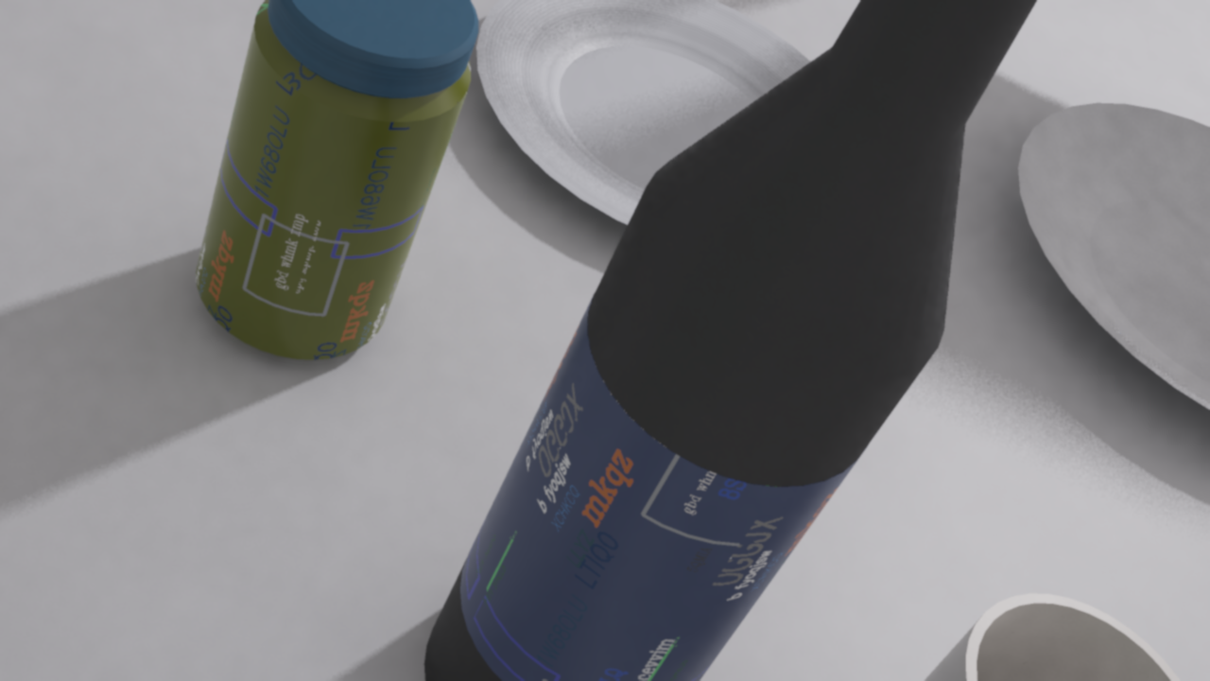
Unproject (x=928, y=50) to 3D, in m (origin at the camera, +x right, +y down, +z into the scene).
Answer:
(0.062, -0.056, 0.310)

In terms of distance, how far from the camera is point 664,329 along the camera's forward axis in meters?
0.35

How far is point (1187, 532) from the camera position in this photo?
646 millimetres

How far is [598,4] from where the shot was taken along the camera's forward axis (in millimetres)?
739

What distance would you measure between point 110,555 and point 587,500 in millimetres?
165

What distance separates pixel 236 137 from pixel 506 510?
15.6cm

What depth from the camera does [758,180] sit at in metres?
0.34

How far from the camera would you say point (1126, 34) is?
36.58 inches

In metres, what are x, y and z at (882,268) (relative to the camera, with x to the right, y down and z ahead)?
(0.058, -0.015, 0.335)

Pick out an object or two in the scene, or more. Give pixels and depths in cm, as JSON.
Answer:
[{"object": "jar", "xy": [331, 167], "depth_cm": 48.0}]

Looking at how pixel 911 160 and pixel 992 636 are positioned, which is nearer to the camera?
pixel 911 160

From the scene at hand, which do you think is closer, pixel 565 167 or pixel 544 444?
pixel 544 444

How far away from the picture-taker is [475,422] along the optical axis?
21.88 inches

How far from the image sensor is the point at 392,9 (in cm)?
47.3

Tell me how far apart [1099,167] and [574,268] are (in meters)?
0.31

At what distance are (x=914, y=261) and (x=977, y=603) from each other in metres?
0.27

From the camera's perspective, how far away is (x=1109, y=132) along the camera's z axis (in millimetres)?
806

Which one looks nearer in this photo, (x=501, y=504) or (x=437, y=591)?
(x=501, y=504)
